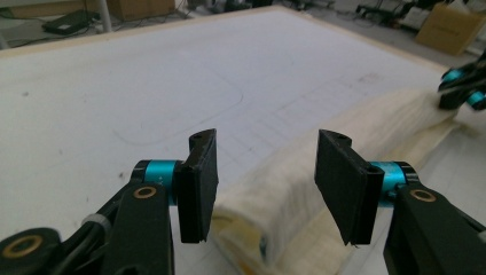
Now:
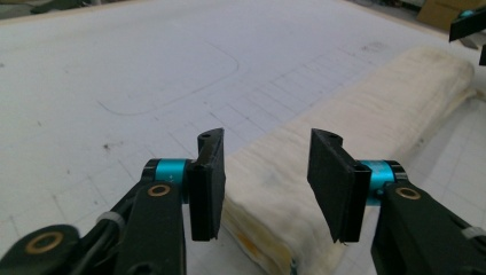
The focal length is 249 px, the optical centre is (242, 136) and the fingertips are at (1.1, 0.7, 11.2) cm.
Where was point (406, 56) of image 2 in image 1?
[398, 91]
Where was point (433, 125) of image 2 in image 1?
[421, 156]
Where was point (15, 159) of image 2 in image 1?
[40, 187]
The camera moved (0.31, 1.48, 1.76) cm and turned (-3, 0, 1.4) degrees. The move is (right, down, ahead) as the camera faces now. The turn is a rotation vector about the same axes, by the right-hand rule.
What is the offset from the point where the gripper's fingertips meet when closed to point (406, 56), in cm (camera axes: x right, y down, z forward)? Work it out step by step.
Match in image 1: (398, 91)
Lens distortion: small
Corrected for the turn = (398, 91) rotated by (3, 0, -1.4) degrees = (398, 74)
Parallax in y = 74 - 56 = 18 px
Pixels from centre = 74 - 136 = -62 px
Depth = (focal length · move down - pixels from centre · move ahead) / parallax = (249 · 1.48 - (-62) · 1.76) / 18 = (368.52 - (-109.12)) / 18 = 477.64 / 18 = 26.5 cm
Right of the camera ≈ 17.7 cm
Down from the camera ≈ -8.6 cm
Offset = (right, down, depth) - fingertips = (17.7, -8.6, 26.5) - (1.1, 0.7, 11.2) = (16.6, -9.3, 15.3) cm
Would closing now pinch that exact spot? no
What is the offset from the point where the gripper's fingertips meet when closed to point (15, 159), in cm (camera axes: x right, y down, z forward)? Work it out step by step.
Match in image 1: (40, 187)
Lens distortion: small
Corrected for the turn = (40, 187) rotated by (3, 0, -1.4) degrees = (43, 178)
Parallax in x = 43 - 15 = 28 px
Pixels from centre = 43 - 242 = -199 px
Depth = (focal length · move right - pixels from centre · move ahead) / parallax = (249 · 0.31 - (-199) · 1.76) / 28 = (77.19 - (-350.24)) / 28 = 427.43 / 28 = 15.3 cm
Right of the camera = (x - centre x) · depth / focal length = (15 - 242) · 15.3 / 249 = -13.9 cm
Down from the camera = (y - centre y) · depth / focal length = (159 - 136) · 15.3 / 249 = 1.4 cm
Offset = (right, down, depth) - fingertips = (-13.9, 1.4, 15.3) - (1.1, 0.7, 11.2) = (-15.0, 0.7, 4.1) cm
Would closing now pinch that exact spot? no
